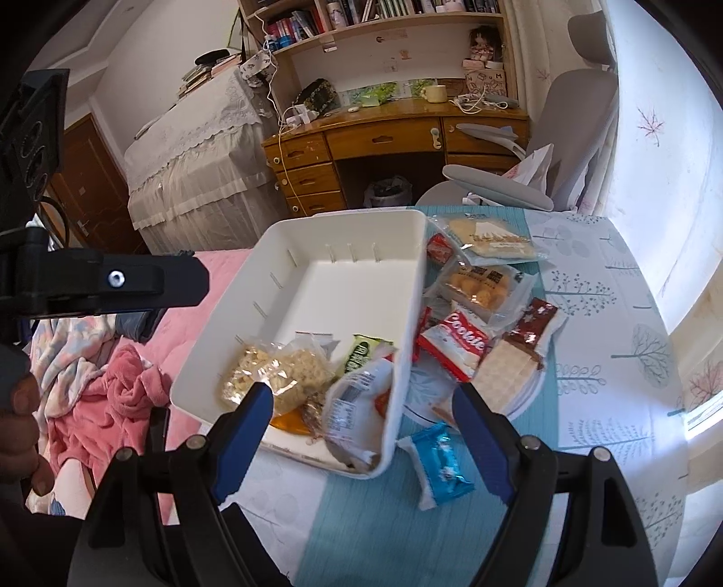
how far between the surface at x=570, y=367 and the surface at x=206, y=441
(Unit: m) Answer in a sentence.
The 3D distance between the surface at x=570, y=367 and the surface at x=206, y=441 comes to 0.346 m.

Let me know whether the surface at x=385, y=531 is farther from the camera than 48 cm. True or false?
False.

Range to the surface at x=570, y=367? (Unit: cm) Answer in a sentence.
From the viewpoint of this photo, the surface at x=570, y=367 is 25.2 cm away.

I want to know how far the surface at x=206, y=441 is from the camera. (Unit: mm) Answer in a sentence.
The surface at x=206, y=441 sits 73 mm from the camera.

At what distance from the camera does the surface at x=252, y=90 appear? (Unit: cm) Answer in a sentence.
Looking through the camera, the surface at x=252, y=90 is about 101.5 cm away.

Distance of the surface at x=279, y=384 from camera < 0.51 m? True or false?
True.

